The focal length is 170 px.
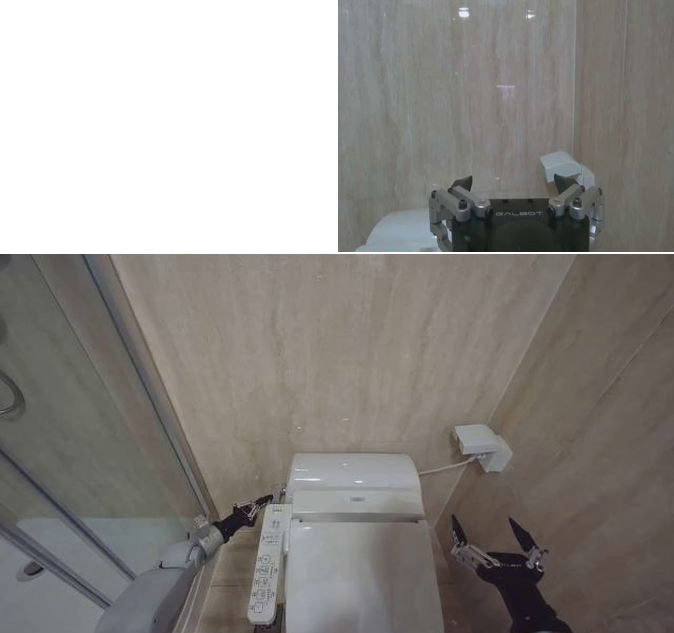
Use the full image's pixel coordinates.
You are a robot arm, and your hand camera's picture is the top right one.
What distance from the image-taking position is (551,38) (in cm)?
58.0

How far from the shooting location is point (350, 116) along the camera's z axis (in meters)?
0.56

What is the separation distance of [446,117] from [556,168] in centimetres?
38.4

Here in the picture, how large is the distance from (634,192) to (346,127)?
84.6cm

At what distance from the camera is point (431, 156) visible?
58.4cm

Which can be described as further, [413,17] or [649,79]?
[413,17]

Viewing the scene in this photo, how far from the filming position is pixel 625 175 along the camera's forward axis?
15.12 inches

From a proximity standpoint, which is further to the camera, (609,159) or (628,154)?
(609,159)

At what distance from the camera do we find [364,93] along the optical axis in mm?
558

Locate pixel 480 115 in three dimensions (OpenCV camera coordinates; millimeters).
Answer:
(-97, -30, 583)

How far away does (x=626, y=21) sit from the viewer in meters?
0.37

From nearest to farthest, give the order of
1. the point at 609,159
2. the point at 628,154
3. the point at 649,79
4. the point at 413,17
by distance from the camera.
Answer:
the point at 649,79 < the point at 628,154 < the point at 609,159 < the point at 413,17

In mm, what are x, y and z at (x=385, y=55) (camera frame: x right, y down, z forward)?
(-410, -179, 557)

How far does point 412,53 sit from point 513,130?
15.55 inches

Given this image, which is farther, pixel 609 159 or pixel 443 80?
pixel 443 80

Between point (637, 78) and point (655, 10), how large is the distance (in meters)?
0.09

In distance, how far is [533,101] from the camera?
58.4 centimetres

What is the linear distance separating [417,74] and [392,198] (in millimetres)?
334

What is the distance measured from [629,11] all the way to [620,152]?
0.765ft

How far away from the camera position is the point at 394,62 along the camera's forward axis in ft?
1.84

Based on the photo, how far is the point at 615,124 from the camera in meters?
0.41

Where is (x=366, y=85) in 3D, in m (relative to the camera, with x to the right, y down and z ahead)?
(-0.474, -0.105, 0.557)

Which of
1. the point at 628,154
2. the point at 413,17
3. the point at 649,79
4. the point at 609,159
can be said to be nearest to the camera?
the point at 649,79
